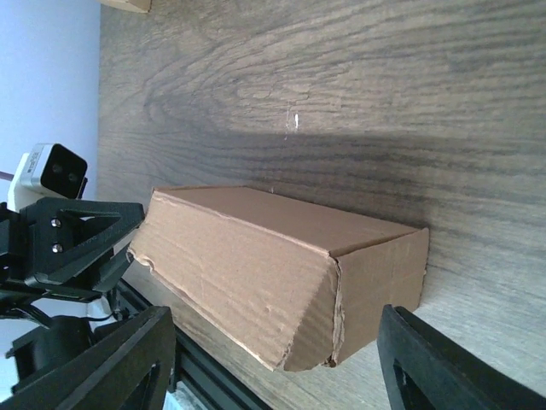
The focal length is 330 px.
**How far apart, point to point, are the spot at pixel x=399, y=218 and the spot at pixel x=225, y=338? (in cm)**
23.7

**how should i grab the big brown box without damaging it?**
grip it gently across its two long sides so it doesn't get crushed.

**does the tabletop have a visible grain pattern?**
yes, you can see grain lines running across it.

**Not the pixel distance, the real one: how far is the spot at pixel x=496, y=164 from the box @ x=256, y=256? (in cm)**
13.5

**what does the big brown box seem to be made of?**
it looks like it's made of corrugated cardboard.

**Which is farther out, the spot at pixel x=399, y=218 or the box @ x=256, y=256?**
spot at pixel x=399, y=218

**How far is the spot at pixel x=493, y=74 from where the picture was taken? (in cm)**
17.3

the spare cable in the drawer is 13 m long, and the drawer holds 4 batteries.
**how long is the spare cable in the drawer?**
13 m

